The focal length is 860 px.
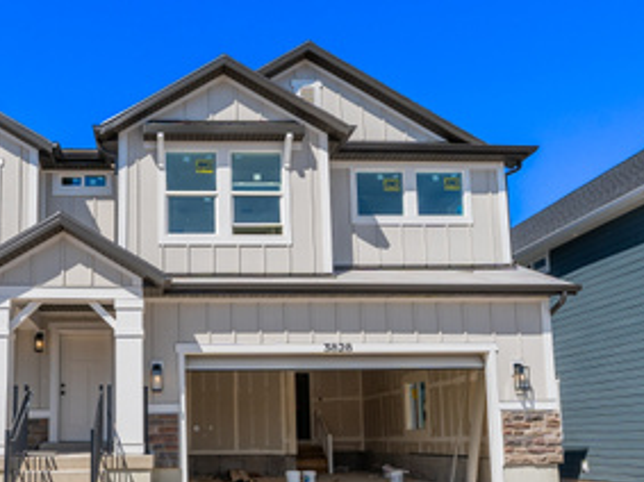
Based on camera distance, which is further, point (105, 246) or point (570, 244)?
point (570, 244)

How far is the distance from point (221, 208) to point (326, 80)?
3.39 metres

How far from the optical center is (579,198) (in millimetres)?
19317

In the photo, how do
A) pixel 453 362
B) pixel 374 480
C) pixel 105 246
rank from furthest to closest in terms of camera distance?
pixel 374 480 → pixel 453 362 → pixel 105 246

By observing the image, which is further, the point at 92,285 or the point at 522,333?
the point at 522,333

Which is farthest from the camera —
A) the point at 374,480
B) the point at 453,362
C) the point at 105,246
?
the point at 374,480

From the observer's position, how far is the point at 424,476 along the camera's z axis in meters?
16.1

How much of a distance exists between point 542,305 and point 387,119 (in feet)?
13.0

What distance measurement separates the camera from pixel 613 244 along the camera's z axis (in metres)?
16.4

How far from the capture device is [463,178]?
1459 cm

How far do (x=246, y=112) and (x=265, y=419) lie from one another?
6.29m

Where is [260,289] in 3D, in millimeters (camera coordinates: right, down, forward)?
(-902, 705, 12450)

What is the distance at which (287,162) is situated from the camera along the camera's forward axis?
1325 centimetres

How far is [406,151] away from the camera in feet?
47.0

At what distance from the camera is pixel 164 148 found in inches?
516

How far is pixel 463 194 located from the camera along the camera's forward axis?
14.6 meters

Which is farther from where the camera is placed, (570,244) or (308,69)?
(570,244)

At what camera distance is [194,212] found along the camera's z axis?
42.8 feet

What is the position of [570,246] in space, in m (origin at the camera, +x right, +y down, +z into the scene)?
(4.79, 0.12, 18.00)

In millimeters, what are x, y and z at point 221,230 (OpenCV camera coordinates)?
(-1529, -157, 13004)

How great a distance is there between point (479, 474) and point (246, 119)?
671 cm

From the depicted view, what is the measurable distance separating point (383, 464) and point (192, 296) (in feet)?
23.9

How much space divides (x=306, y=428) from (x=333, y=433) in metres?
0.69
